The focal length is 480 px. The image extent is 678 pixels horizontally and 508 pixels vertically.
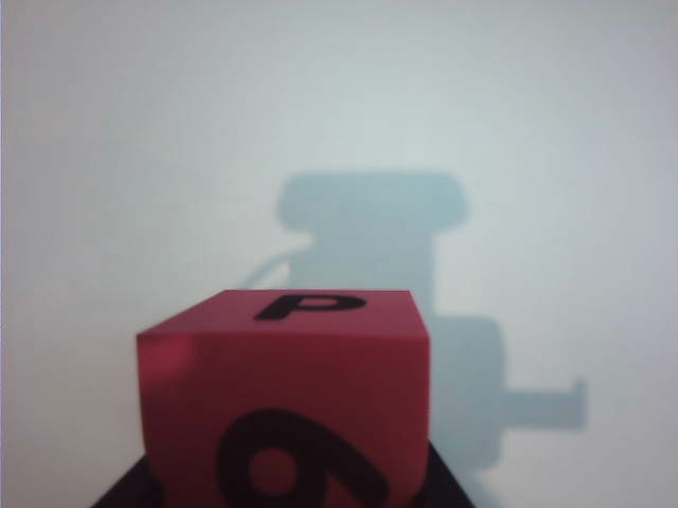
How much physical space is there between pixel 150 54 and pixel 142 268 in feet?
0.34

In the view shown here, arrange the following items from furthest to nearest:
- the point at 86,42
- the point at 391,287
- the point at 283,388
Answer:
1. the point at 86,42
2. the point at 391,287
3. the point at 283,388

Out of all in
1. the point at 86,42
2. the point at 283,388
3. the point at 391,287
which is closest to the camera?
the point at 283,388

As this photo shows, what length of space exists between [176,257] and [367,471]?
16.8cm

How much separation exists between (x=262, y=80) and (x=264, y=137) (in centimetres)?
2.8

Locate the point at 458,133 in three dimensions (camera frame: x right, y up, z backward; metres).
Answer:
(0.052, 0.055, -0.223)

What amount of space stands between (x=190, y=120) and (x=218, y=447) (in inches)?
7.32

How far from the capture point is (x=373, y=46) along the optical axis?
23.0 centimetres

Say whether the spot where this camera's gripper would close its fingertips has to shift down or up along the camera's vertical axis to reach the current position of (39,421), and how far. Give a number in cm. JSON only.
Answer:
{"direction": "down", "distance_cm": 4.0}

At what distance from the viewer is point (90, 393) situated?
21.9 cm

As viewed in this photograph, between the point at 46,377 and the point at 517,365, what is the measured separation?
8.35 inches

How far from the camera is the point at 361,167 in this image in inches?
8.81

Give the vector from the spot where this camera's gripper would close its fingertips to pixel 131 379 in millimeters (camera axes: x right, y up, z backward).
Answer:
(-88, -20, -123)

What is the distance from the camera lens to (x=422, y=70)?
22.7 cm

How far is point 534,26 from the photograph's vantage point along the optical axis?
0.23 meters

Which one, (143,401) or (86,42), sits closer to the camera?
(143,401)

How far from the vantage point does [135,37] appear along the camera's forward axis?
0.783 feet

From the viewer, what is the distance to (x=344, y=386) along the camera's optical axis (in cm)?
8.1

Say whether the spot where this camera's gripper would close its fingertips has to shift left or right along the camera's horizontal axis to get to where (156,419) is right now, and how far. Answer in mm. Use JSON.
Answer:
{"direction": "left", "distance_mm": 23}

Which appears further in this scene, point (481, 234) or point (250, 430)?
point (481, 234)

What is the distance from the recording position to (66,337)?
0.733ft

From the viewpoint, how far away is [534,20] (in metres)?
0.23

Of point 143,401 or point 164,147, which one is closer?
point 143,401

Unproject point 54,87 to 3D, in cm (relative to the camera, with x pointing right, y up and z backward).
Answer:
(-14.3, 8.2, -23.9)

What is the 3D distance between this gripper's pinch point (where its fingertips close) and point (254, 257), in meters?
0.14

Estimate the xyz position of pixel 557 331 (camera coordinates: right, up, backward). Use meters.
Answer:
(0.092, -0.034, -0.209)

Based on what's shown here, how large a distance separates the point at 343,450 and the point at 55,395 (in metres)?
0.19
